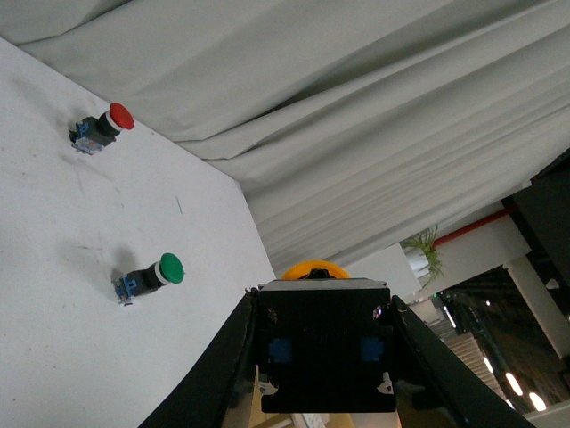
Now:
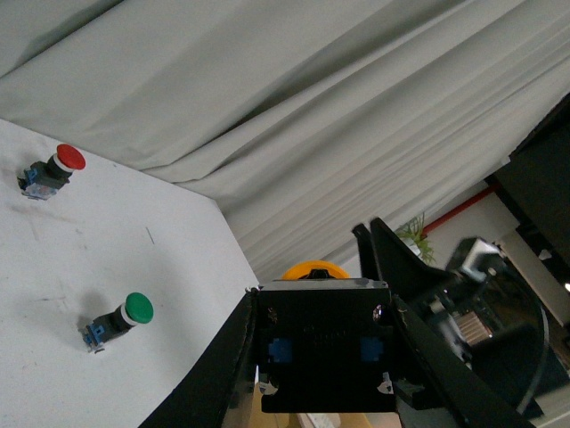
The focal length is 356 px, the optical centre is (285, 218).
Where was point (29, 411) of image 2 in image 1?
[67, 346]
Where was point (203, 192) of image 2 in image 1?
[229, 172]
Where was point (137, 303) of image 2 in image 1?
[170, 263]
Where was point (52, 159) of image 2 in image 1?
[104, 116]
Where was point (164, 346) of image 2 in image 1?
[184, 311]
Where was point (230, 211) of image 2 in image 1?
[252, 195]
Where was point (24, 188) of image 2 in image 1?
[74, 141]
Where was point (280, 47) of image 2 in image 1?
[331, 37]
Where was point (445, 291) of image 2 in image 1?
moved
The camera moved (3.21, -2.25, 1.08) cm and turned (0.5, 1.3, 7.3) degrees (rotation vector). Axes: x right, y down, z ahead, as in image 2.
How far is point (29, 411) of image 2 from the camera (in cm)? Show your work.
Same point in image 1: (67, 346)
Lens distortion: small
Corrected for the turn = (67, 346) rotated by (-0.5, -1.3, -7.3) degrees = (74, 379)
Shift in x = 74 − 29 = 45 px
Pixels from centre = 74 − 285 = -211 px
Depth = (focal length × move right − pixels from centre × move ahead) ÷ shift = (356 × 3.21 − (-211) × 1.08) ÷ 45 = (1142.76 − (-227.88)) ÷ 45 = 1370.64 ÷ 45 = 30.5 cm
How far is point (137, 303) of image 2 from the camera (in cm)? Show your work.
Same point in image 1: (170, 263)
Lens distortion: small
Corrected for the turn = (170, 263) rotated by (-0.5, -1.3, -7.3) degrees = (168, 281)
Shift in x = 168 − 137 = 31 px
Pixels from centre = 168 − 285 = -117 px
Depth = (focal length × move right − pixels from centre × move ahead) ÷ shift = (356 × 3.21 − (-117) × 1.08) ÷ 31 = (1142.76 − (-126.36)) ÷ 31 = 1269.12 ÷ 31 = 40.9 cm
